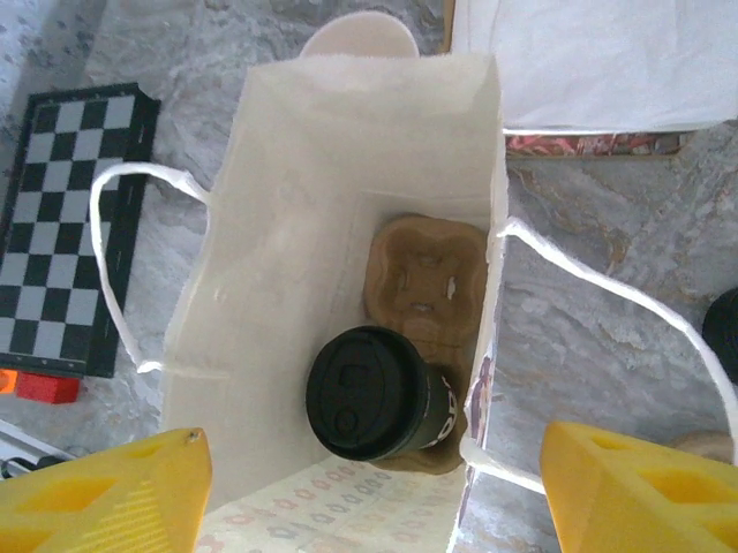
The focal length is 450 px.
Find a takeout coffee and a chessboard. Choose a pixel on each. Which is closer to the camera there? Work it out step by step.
Takeout coffee: at (374, 394), depth ≈ 28.1 cm
Chessboard: at (69, 229), depth ≈ 53.2 cm
Comparison: 28.1 < 53.2
Answer: takeout coffee
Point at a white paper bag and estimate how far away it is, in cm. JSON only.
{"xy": [300, 173], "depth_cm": 25.9}
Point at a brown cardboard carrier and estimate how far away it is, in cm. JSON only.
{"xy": [428, 271], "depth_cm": 42.7}
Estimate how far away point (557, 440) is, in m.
0.09
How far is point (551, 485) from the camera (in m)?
0.09
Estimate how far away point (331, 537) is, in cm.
21.6
